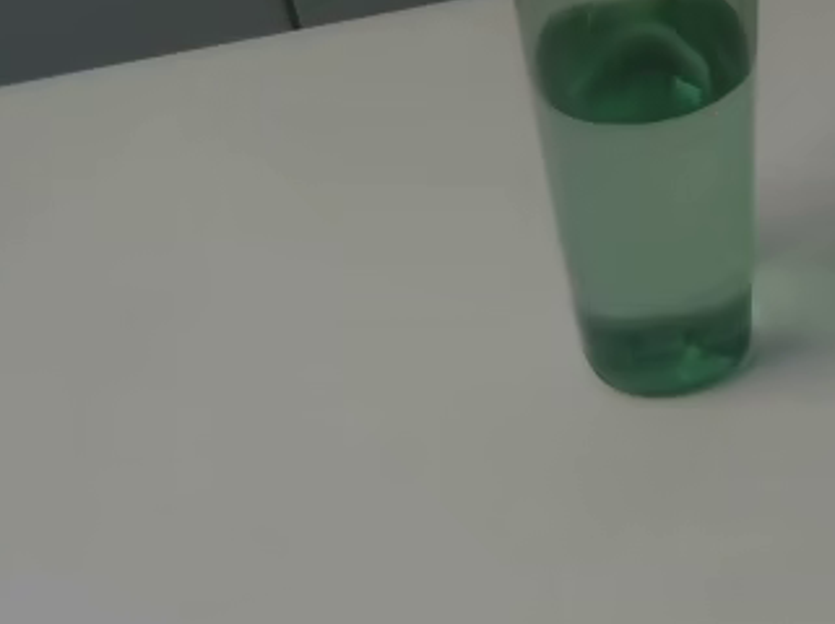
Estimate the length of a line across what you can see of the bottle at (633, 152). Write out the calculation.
Actual size ≈ 5.5 cm
Edges: (544, 152), (753, 152)
Size in pixels = 753 − 544 = 209 px
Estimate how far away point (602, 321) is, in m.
0.467
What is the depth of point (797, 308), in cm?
50.6
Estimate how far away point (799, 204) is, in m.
0.536
